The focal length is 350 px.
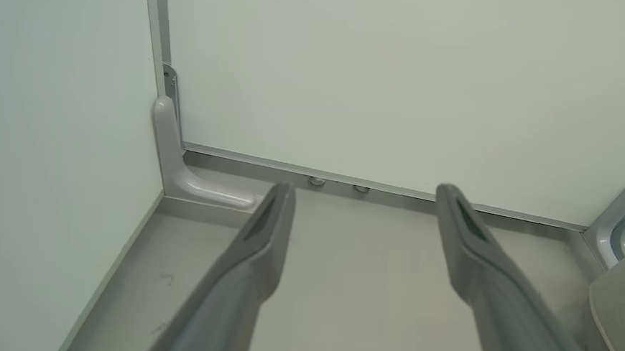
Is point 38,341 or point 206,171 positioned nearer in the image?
point 38,341

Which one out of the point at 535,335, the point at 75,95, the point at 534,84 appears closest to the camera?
the point at 535,335

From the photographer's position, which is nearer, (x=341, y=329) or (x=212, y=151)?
(x=341, y=329)

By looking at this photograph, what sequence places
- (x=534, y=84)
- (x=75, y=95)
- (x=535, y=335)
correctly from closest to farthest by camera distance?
(x=535, y=335) < (x=75, y=95) < (x=534, y=84)

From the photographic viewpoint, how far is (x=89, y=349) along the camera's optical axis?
50.0cm

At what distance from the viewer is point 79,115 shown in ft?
1.201

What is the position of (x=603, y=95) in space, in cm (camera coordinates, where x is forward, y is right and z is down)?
(54.7, 50.8, -14.2)

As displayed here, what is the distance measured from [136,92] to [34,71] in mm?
167

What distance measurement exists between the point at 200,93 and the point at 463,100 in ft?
1.517

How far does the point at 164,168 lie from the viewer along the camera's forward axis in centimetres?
58.0

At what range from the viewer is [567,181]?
672mm

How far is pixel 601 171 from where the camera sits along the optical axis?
0.647 meters

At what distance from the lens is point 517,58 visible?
1.740ft

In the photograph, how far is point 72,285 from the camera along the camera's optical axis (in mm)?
416

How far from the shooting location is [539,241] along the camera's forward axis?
79.6 cm

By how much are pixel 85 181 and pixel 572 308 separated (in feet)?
2.862

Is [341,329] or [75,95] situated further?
[341,329]

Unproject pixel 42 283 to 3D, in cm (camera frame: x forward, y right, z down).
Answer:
(36.4, -26.2, 10.5)

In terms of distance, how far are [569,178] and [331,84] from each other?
52.9cm

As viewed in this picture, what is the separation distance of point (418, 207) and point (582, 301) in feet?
1.328

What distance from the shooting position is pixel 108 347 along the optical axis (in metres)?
0.505

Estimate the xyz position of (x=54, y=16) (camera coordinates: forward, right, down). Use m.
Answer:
(0.303, -0.210, -0.130)

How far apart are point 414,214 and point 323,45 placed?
44.0 centimetres
